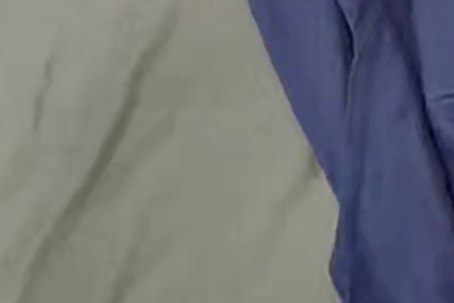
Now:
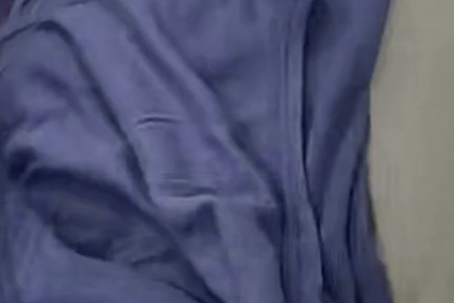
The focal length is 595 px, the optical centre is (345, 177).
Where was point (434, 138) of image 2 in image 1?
out of view
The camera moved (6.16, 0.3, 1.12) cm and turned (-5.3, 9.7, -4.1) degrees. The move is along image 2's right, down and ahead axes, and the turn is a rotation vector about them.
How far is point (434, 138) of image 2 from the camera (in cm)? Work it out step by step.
In image 1: out of view, so can't triangulate
Estimated depth ~ 23.3 cm
